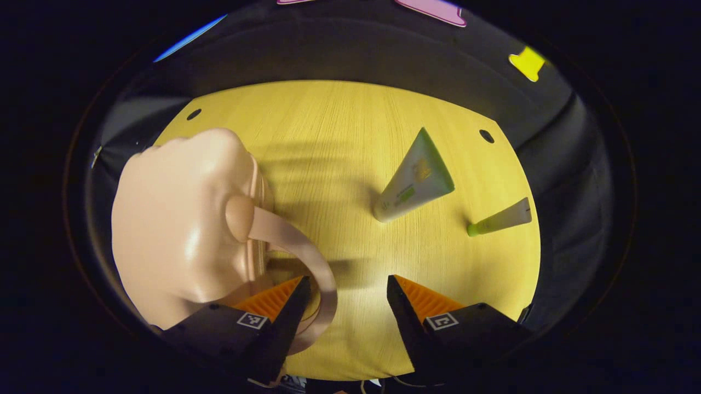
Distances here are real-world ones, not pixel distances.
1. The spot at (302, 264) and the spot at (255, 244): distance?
86 millimeters
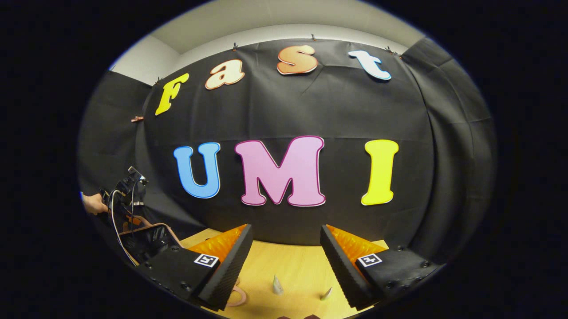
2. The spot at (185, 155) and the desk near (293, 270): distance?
817 millimeters
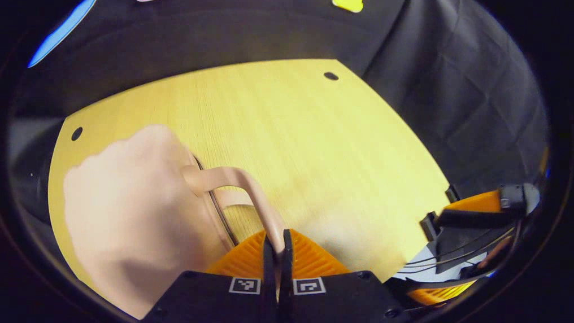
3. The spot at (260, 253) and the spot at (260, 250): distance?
4 millimeters
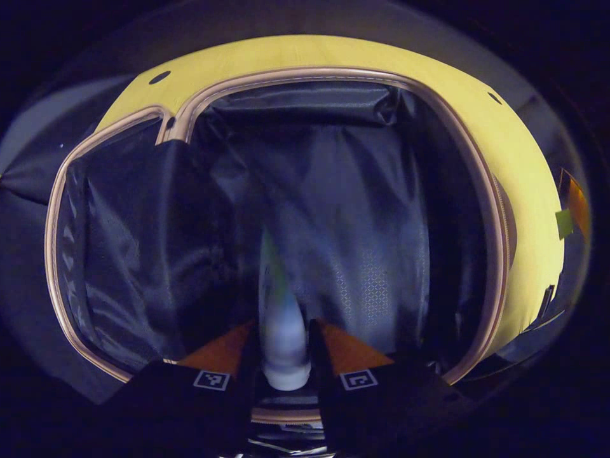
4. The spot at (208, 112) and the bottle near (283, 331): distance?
205 millimeters
